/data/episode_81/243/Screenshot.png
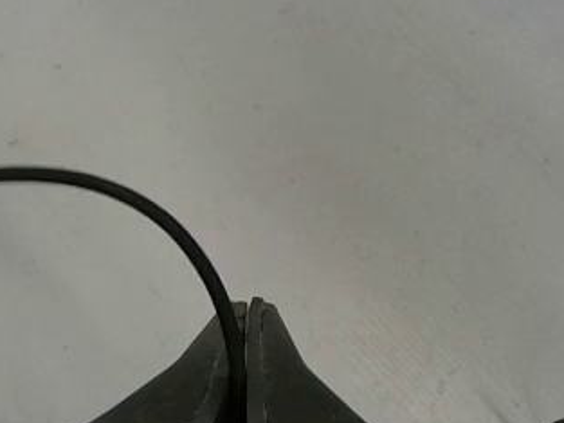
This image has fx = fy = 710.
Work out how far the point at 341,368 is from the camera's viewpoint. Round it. 32 centimeters
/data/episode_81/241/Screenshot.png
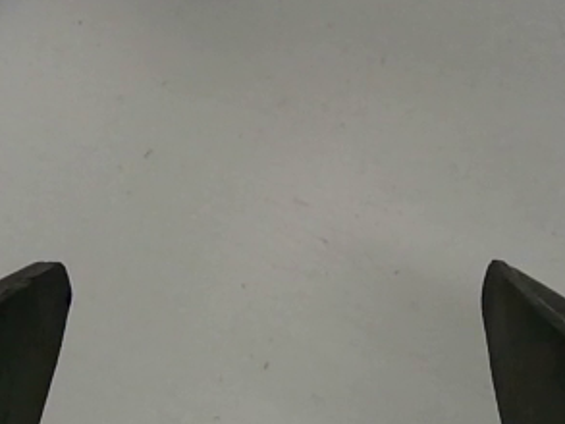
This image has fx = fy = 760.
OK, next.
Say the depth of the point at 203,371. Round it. 36 centimeters
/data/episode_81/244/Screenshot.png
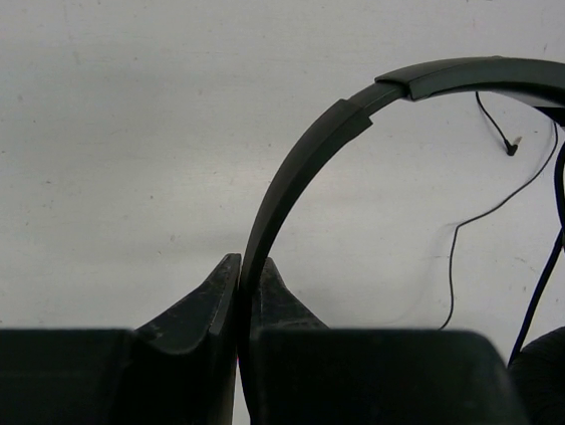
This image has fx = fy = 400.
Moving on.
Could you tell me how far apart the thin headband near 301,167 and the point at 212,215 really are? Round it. 31 centimeters
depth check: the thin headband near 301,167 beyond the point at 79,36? Nope
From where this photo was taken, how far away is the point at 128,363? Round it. 4 centimeters
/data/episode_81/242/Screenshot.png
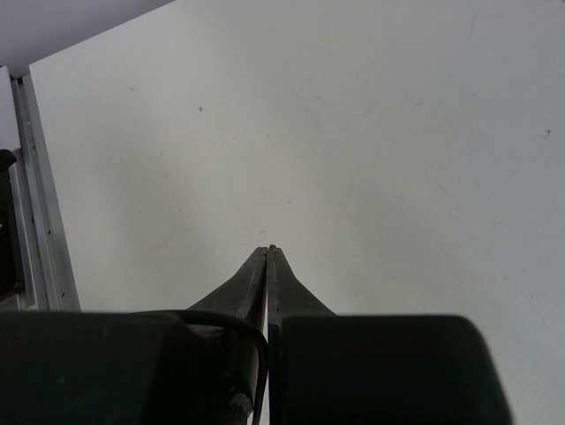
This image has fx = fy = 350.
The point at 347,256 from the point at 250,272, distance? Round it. 24 centimeters
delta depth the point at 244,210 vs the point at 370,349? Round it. 35 centimeters
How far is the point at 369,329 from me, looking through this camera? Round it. 3 centimeters
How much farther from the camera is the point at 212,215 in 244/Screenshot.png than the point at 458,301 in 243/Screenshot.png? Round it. 8 centimeters
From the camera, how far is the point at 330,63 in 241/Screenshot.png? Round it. 39 centimeters
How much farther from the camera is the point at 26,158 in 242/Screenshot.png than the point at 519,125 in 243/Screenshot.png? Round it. 13 centimeters
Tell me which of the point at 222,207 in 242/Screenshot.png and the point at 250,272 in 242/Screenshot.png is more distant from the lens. The point at 222,207 in 242/Screenshot.png
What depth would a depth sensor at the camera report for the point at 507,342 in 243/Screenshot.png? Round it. 31 centimeters
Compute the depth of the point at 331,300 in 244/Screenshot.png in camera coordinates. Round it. 43 centimeters
